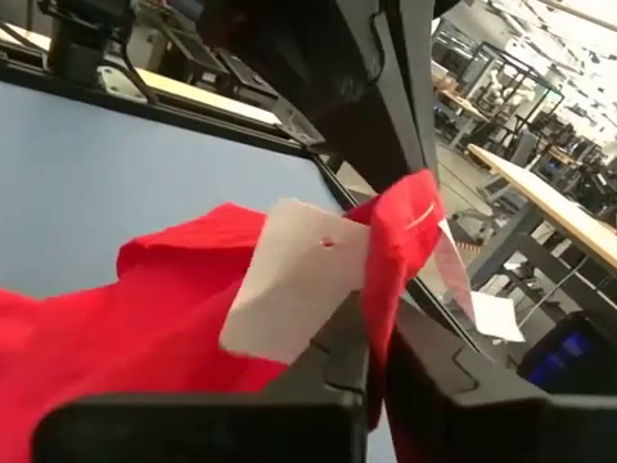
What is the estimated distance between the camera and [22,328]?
25.7cm

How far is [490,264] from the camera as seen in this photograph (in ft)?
7.857

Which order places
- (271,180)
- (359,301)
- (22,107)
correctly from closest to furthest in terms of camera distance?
(359,301), (22,107), (271,180)

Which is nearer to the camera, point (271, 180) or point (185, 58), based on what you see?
point (271, 180)

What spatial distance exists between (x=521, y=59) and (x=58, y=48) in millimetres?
5448

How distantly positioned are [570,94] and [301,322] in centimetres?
555.5

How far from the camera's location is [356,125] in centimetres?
11.9

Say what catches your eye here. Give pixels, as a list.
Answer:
- towel [404,238]

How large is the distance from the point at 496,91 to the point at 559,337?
3610 millimetres

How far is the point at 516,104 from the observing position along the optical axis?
4.741 metres

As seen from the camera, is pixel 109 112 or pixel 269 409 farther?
pixel 109 112

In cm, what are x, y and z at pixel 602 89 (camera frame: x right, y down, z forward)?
(321.1, -155.3, 432.2)

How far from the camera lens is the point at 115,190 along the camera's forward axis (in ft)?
1.332

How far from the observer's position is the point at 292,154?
708 millimetres

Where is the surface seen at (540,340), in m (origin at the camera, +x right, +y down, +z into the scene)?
(1.288, 0.602, 2.216)

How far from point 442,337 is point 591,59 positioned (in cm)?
565.7

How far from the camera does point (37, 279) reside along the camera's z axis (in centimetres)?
29.4

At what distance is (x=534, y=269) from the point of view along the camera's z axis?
2.700m
